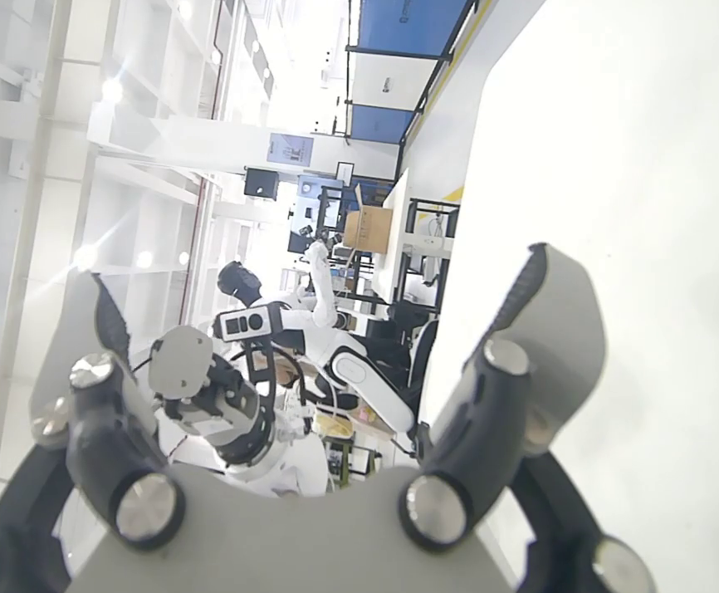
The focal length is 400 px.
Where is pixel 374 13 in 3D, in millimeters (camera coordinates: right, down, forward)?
(145, -2447, 3013)

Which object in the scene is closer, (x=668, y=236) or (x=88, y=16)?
(x=668, y=236)

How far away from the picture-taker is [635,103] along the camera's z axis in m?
0.29

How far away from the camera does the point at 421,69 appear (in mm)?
3771

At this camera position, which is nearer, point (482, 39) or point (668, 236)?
point (668, 236)

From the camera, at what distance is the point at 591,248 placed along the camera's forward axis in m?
0.32

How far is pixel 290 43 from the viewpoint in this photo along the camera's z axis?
5348 mm

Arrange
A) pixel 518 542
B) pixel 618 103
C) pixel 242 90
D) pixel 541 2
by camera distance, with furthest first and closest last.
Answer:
pixel 242 90
pixel 541 2
pixel 518 542
pixel 618 103

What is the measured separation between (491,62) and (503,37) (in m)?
0.17

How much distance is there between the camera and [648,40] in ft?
0.92

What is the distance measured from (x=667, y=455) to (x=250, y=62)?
6924 millimetres

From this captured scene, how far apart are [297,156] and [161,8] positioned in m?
2.69

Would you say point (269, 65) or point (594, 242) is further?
point (269, 65)

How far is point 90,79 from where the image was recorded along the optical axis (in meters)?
3.39

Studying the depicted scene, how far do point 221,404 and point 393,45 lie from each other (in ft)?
13.19

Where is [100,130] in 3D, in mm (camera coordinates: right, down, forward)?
(-2760, -1776, 3451)

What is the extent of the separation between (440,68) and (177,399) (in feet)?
14.35

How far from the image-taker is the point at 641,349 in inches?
10.59

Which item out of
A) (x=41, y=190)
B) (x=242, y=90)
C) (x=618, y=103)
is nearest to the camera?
(x=618, y=103)

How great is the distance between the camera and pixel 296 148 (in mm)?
4189

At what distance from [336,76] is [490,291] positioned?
5815mm

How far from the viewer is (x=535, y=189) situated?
421 millimetres

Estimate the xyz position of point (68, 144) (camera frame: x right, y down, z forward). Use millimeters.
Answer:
(-2949, -1542, 3248)
